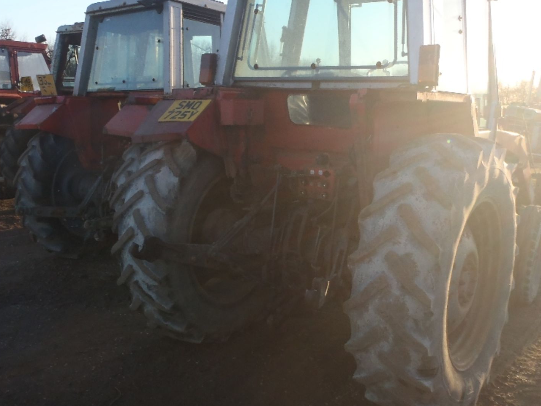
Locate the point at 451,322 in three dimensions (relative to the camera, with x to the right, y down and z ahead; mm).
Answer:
(941, 621, 2947)

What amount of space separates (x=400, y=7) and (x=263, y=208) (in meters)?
1.32

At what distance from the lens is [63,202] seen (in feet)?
17.6

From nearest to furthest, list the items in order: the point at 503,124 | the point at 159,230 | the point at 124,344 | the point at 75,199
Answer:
the point at 159,230
the point at 124,344
the point at 75,199
the point at 503,124

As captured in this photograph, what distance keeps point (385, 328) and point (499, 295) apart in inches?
47.5

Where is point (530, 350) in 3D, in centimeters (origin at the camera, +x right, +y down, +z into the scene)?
(169, 96, 368)

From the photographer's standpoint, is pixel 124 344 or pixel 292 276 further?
pixel 124 344

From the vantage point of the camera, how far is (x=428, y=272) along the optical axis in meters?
2.27

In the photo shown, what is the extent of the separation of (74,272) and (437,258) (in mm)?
4010

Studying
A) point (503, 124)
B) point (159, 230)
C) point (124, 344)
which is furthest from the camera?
point (503, 124)

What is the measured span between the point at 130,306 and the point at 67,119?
2.59 m

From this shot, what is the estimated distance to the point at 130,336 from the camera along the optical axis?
390cm

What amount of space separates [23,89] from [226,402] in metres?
7.74

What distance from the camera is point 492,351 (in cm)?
308

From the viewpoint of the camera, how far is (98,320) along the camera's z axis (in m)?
4.23

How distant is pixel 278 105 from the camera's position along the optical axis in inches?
132

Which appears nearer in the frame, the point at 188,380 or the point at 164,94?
the point at 188,380

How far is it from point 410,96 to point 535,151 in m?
10.5

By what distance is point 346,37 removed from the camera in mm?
3252

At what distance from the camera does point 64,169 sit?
541 cm

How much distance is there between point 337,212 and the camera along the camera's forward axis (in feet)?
10.1

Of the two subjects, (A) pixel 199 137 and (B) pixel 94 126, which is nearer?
(A) pixel 199 137

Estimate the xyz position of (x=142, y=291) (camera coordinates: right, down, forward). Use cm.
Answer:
(-70, 49, 312)
